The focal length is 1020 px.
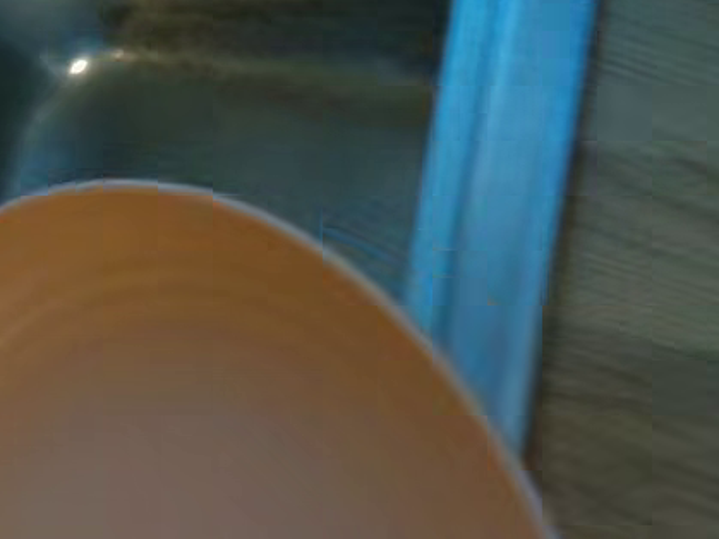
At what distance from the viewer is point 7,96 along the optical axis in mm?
629

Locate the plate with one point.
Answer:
(169, 467)

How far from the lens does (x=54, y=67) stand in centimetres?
63.2

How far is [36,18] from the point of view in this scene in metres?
0.62

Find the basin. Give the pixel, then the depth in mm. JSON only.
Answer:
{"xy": [237, 90], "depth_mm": 575}

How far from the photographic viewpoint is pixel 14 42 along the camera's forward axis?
2.044 ft

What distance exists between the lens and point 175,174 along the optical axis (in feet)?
1.89

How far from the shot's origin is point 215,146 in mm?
573

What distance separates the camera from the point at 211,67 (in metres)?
0.59
